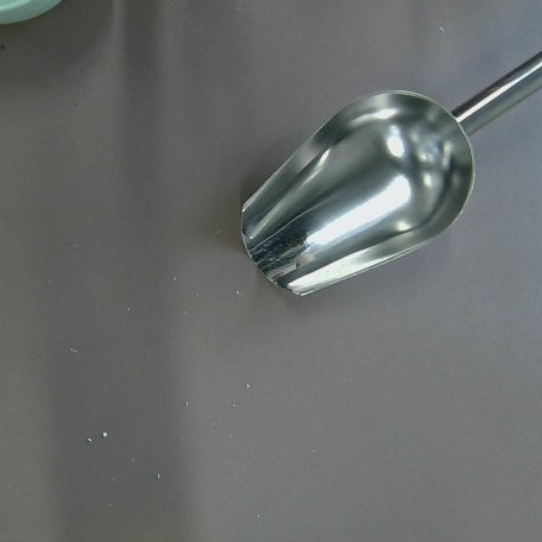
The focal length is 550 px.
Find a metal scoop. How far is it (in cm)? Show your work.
Pixel: (379, 180)
Edge pixels: (380, 92), (468, 195)
Size in the image = sqrt((468 - 380)^2 + (195 - 92)^2) = 135 px
Real size ≈ 8.1 cm
Depth = focal length * real size / size in the image = 550 * 8.1 / 135 = 33.0 cm
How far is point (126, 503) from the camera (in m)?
0.37
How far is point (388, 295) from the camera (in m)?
0.37
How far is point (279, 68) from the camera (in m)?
0.37
